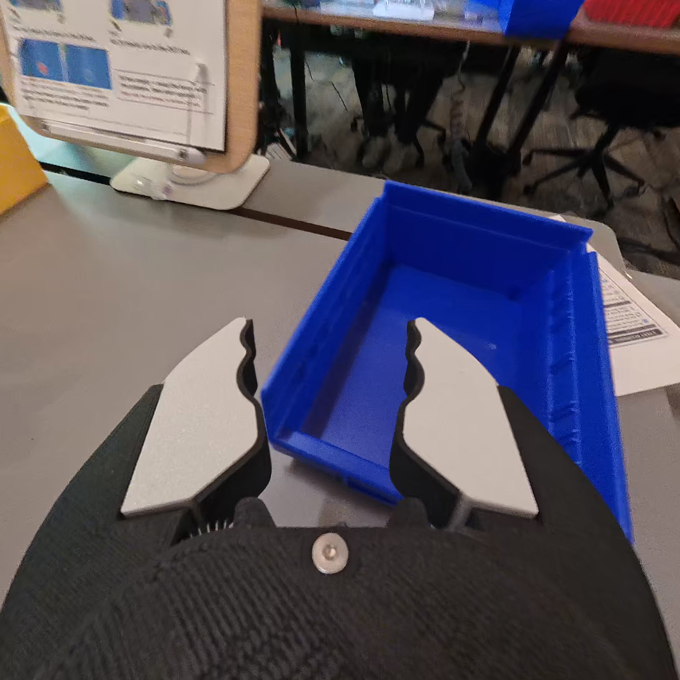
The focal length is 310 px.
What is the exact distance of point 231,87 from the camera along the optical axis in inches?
12.97

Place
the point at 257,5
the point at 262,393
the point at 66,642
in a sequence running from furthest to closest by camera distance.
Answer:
the point at 257,5, the point at 262,393, the point at 66,642

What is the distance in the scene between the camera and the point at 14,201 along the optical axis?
0.443 m

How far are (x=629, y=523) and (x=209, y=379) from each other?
0.224 metres

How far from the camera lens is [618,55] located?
111.4 centimetres

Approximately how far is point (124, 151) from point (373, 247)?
335 mm

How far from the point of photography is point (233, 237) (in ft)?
1.426

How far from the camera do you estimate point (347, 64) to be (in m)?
3.018

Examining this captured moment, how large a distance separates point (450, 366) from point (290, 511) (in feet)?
0.704

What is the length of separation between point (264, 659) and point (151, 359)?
1.111ft

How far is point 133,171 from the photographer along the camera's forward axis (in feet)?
1.662

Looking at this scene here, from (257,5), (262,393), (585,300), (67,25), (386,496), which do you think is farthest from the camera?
(67,25)

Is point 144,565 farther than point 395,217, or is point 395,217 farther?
point 395,217

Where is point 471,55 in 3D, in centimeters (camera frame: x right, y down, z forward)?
(50.0, -109.4, 119.7)

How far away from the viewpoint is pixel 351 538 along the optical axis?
0.052 metres

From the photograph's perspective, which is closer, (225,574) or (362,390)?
(225,574)

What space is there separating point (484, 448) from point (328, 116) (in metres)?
2.902

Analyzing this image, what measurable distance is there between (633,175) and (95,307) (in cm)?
261.8

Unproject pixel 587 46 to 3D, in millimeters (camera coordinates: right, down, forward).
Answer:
(907, -1083, 1165)

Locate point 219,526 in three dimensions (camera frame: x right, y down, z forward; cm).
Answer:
(-2.7, 4.1, 6.8)

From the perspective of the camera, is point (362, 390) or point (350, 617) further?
point (362, 390)

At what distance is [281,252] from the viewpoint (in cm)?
42.2

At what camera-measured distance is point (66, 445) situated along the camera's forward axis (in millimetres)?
266
